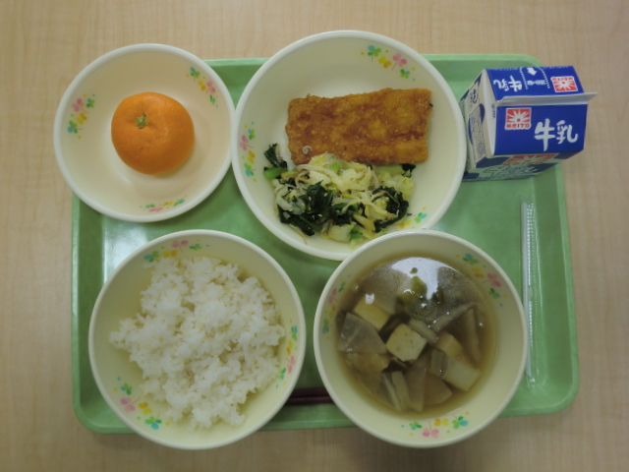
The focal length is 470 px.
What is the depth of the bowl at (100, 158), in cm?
34.9
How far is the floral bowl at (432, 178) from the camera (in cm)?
34.9
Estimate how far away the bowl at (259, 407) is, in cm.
32.6
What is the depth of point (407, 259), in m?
0.301
